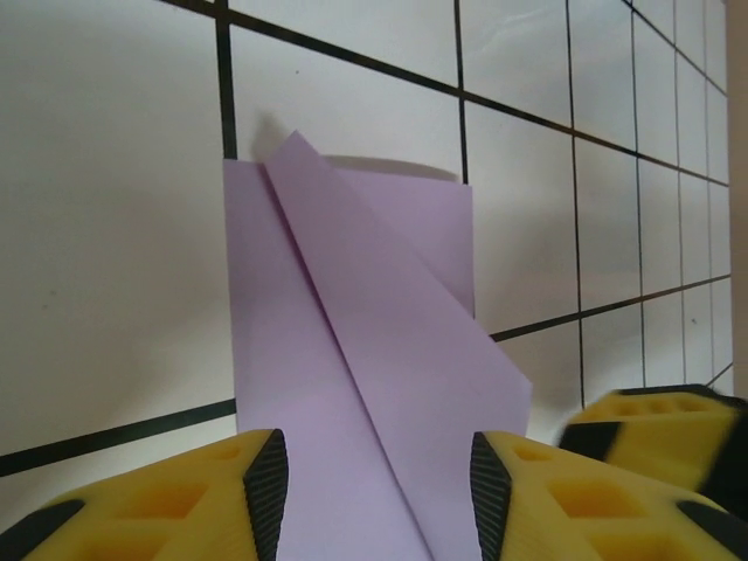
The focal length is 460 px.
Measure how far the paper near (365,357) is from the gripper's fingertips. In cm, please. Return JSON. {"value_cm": 5.0}
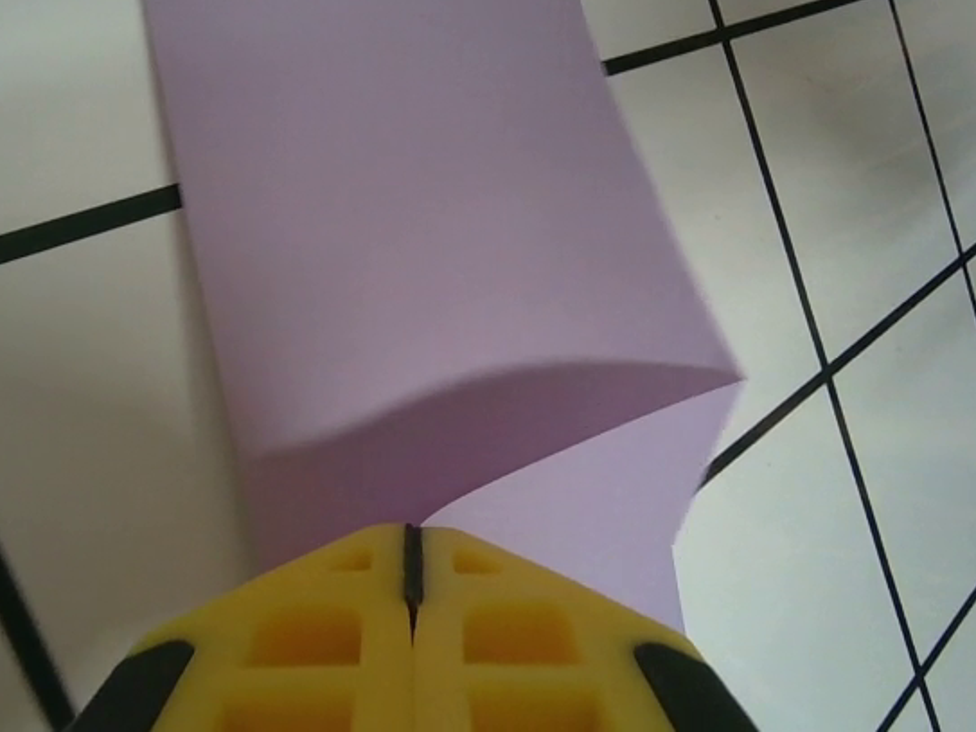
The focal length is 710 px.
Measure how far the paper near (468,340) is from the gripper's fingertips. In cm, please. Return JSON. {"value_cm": 5.5}
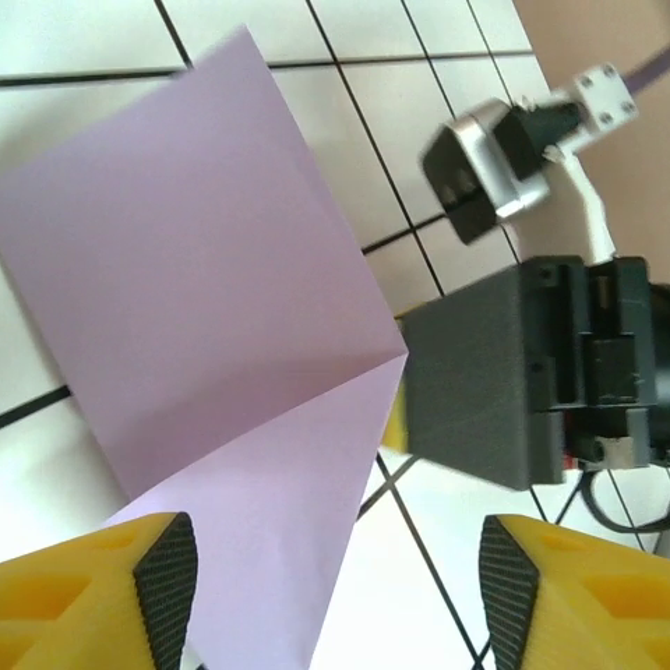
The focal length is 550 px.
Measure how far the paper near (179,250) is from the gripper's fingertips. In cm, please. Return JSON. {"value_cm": 10.2}
